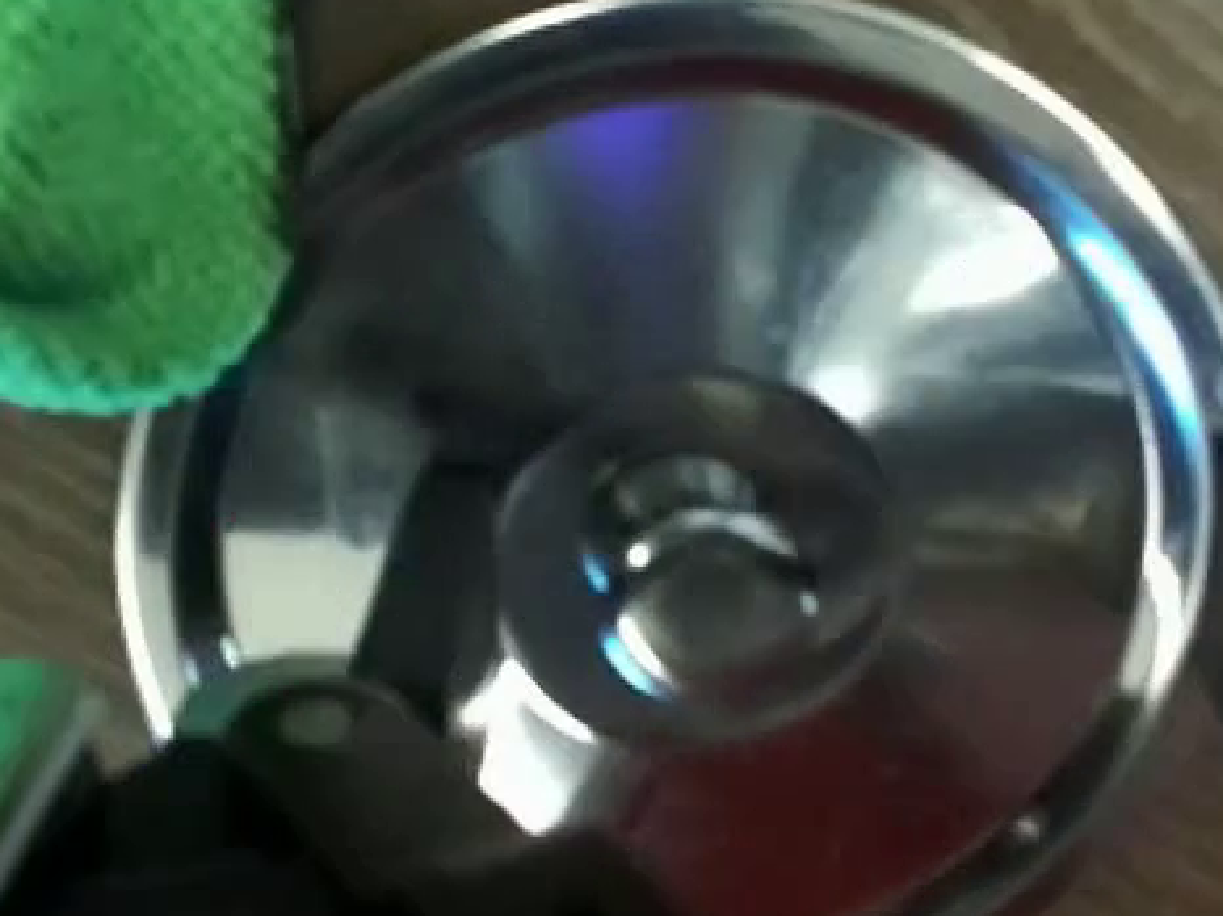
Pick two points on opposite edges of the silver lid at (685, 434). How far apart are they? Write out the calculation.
True size ≈ 8.6 cm
Edge pixels: (298, 273), (1192, 645)
Apparent size = √((1192 - 298)² + (645 - 273)²) = 968 px
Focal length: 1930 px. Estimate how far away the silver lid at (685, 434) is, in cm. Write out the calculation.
Depth = focal length · true size / apparent size = 1930 · 8.6 / 968 = 17.1 cm
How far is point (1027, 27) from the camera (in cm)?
16.3
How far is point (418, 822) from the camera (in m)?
0.113
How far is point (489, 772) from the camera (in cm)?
11.8
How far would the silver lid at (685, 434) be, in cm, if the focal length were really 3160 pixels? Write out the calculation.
Depth = focal length · true size / apparent size = 3160 · 8.6 / 968 = 28.1 cm
